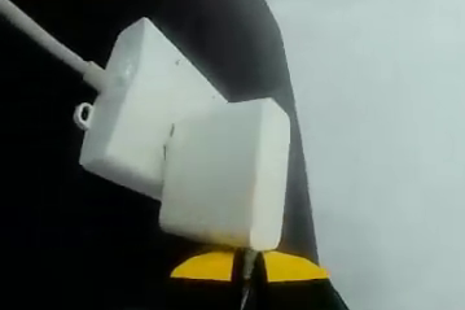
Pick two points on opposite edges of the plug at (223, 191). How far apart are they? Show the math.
True size ≈ 6.1 cm
Endpoints: (219, 242), (231, 104)
Size in the image = sqrt((231 - 219)^2 + (242 - 104)^2) = 139 px
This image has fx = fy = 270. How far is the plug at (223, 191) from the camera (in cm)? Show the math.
Depth = focal length * true size / size in the image = 270 * 6.1 / 139 = 11.8 cm
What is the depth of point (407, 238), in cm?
47.2
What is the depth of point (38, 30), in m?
0.094
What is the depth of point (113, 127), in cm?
11.6
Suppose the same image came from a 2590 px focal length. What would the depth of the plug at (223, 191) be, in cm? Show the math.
Depth = focal length * true size / size in the image = 2590 * 6.1 / 139 = 113.7 cm
